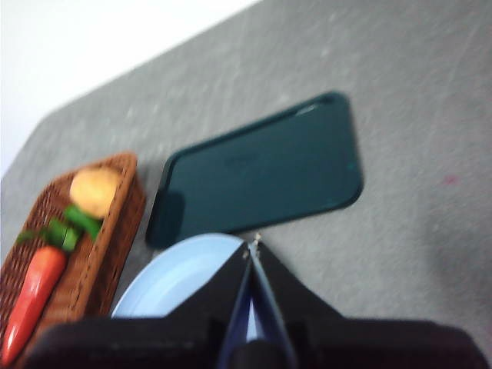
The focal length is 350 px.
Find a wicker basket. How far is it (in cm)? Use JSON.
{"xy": [84, 290], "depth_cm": 34.7}
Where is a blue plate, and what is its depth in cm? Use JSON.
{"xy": [185, 267], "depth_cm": 35.8}
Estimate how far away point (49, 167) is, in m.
0.735
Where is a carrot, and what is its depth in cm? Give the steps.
Position in the image: (48, 261)
Edges: (17, 300), (41, 312)
Size in pixels = √((41 - 17)² + (312 - 300)²) = 27 px
True size ≈ 3.3 cm
Distance from the camera = focal length × true size / size in pixels = 350 × 3.3 / 27 = 42.8 cm
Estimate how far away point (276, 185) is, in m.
0.370
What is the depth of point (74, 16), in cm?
74.2
